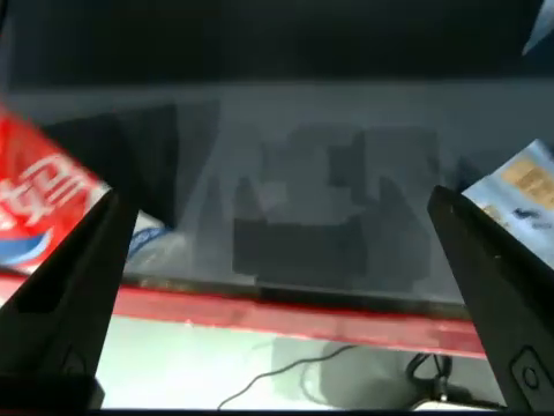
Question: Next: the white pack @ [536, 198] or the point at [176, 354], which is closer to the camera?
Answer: The white pack @ [536, 198]

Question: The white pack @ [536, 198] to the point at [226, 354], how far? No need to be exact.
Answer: ~97 centimetres

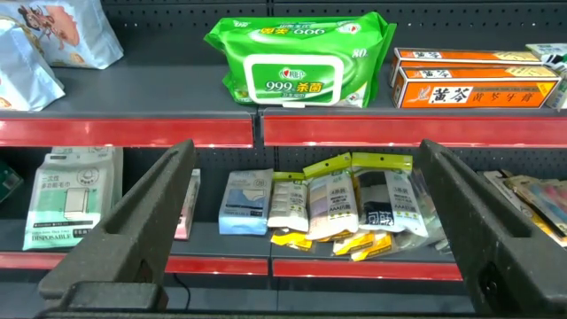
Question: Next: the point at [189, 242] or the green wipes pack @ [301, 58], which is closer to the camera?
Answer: The green wipes pack @ [301, 58]

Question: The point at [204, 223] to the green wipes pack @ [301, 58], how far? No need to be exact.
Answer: ~56 centimetres

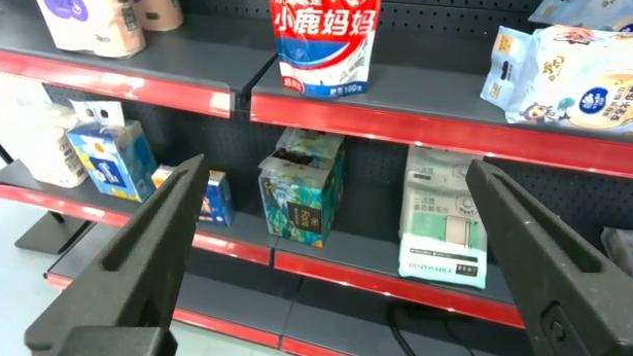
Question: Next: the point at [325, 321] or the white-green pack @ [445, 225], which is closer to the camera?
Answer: The white-green pack @ [445, 225]

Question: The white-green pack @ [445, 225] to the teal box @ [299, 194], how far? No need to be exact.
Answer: ~32 centimetres

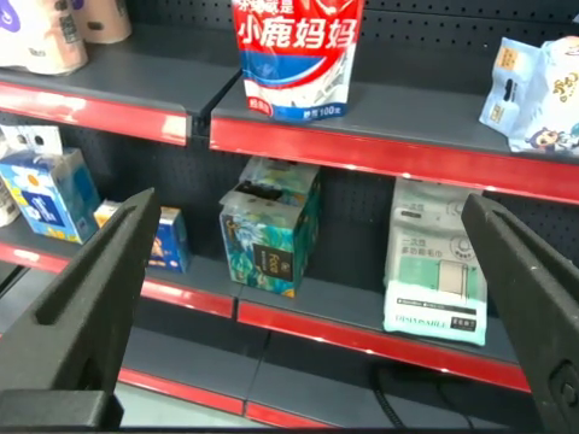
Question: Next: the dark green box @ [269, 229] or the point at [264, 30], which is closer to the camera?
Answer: The point at [264, 30]

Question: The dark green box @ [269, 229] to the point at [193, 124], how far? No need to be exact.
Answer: ~22 centimetres

